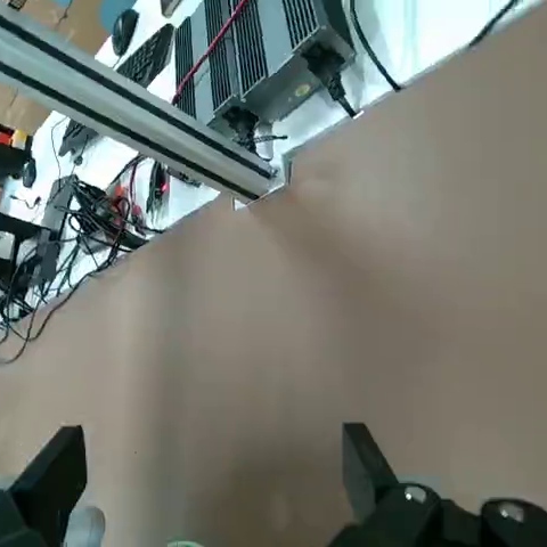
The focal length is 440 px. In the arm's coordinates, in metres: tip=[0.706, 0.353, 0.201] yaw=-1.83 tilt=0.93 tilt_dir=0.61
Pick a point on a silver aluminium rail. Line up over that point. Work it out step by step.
Silver aluminium rail: at (92, 98)
Where the gripper would land: (456, 448)
Offset right in the image ≈ -0.134 m
Offset up in the image ≈ 0.249 m
Image right, in the arm's axes = (cos(yaw), sin(yaw)) = (cos(-1.83), sin(-1.83)) = (-0.256, -0.967)
Image up, in the arm's axes = (-sin(yaw), cos(yaw)) = (0.967, -0.256)
Move = offset right × image right + offset up × image up = -0.134 × (-0.256, -0.967) + 0.249 × (0.967, -0.256) = (0.275, 0.066) m
New position = tip + move = (0.706, 0.353) + (0.275, 0.066) = (0.981, 0.419) m
Distance to move = √(0.275² + 0.066²) = 0.283 m
Lined up to begin with (within 0.02 m)? 0.283 ≥ 0.02, so no
